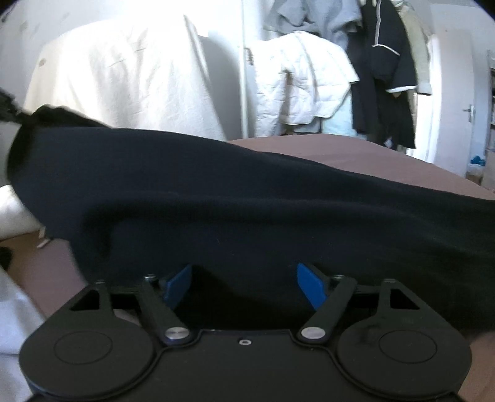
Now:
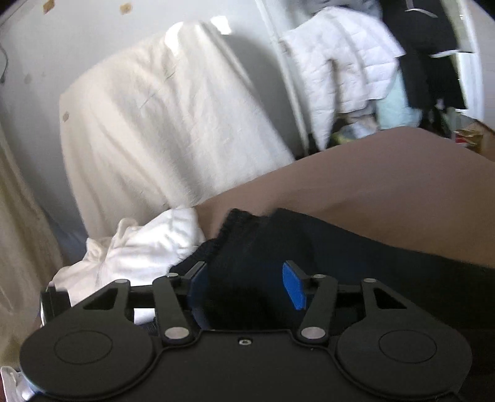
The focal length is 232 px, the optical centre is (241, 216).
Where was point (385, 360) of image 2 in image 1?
on the gripper
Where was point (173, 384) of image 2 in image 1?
on the gripper
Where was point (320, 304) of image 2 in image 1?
on the gripper
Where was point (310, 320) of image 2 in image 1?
on the gripper
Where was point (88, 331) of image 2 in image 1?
on the gripper
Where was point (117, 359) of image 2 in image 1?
on the gripper
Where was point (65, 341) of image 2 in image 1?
on the gripper
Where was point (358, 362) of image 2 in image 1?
on the gripper
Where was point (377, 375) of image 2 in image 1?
on the gripper
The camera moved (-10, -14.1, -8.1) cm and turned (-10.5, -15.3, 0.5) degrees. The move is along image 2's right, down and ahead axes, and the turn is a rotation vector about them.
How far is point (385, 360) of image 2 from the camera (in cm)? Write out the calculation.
In image 1: it moves with the camera, so can't triangulate
Depth ≈ 4.2 cm
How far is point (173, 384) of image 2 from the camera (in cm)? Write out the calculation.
In image 1: it moves with the camera, so can't triangulate
Depth ≈ 4.0 cm
